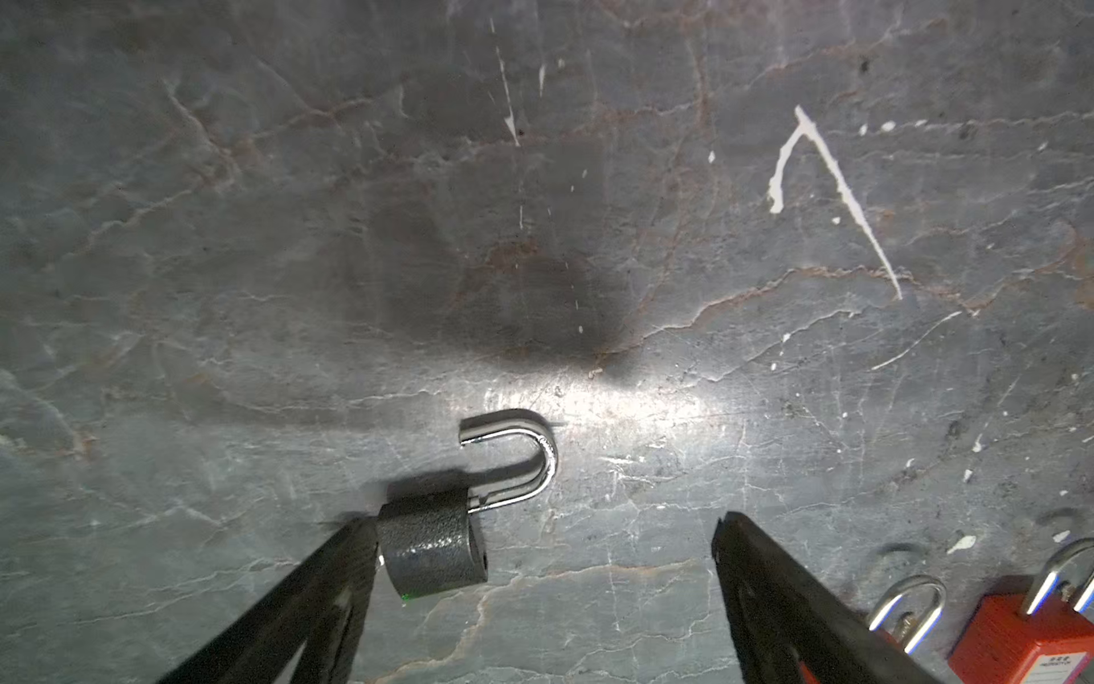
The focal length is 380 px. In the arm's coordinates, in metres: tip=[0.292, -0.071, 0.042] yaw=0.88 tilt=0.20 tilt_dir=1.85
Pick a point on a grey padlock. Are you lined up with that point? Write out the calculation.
Grey padlock: pixel (433, 550)
Where the gripper would land: (530, 456)
Offset right in the image: about -0.032 m
Offset up in the image: about -0.023 m
Image right, in the arm's axes = (cos(yaw), sin(yaw)) = (cos(0.88), sin(0.88)) = (0.637, 0.771)
Image up, in the arm's axes = (-sin(yaw), cos(yaw)) = (-0.771, 0.637)
Move = offset right * image right + offset up * image up = -0.032 * (0.637, 0.771) + (-0.023) * (-0.771, 0.637) = (-0.003, -0.039) m
New position = tip + move = (0.292, -0.071) + (-0.003, -0.039) = (0.289, -0.110) m
Distance to move = sqrt((-0.003)^2 + (-0.039)^2) = 0.039 m
Lined up (within 0.02 m)? 0.039 >= 0.02, so no
